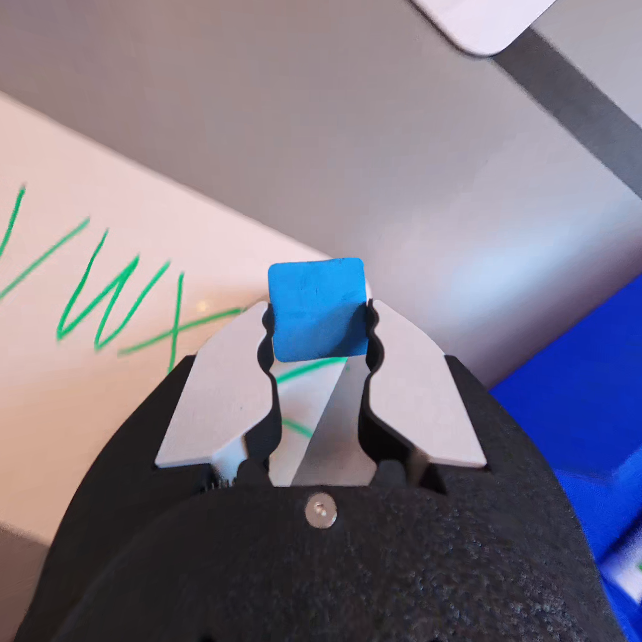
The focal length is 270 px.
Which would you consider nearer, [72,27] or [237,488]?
[237,488]

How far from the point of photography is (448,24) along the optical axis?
20.2 centimetres

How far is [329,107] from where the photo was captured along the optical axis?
7.63 inches

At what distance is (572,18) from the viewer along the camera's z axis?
21.6cm

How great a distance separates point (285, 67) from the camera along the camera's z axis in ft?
0.632

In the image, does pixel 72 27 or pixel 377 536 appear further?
pixel 72 27

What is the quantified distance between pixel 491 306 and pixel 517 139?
0.131 metres

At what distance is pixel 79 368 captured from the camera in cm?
16.7

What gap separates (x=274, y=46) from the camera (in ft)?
0.633

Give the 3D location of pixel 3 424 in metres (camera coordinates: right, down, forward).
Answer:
(-0.190, 0.062, 0.161)

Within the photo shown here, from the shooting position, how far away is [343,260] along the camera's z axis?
0.428ft

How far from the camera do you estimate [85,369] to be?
0.548 ft

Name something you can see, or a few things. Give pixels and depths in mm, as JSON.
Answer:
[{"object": "green strokes", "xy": [99, 300], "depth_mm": 170}, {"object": "blue bin", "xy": [573, 399], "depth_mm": 129}, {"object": "blue eraser block", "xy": [318, 312], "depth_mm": 133}]

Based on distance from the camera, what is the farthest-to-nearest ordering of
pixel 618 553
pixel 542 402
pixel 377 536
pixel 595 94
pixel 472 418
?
pixel 595 94 → pixel 618 553 → pixel 542 402 → pixel 472 418 → pixel 377 536

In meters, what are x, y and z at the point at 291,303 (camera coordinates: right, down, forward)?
(-0.015, -0.009, 0.132)

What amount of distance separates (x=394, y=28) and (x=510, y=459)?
28.8 centimetres

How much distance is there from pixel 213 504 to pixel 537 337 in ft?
0.764

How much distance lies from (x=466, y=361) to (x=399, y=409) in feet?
0.475
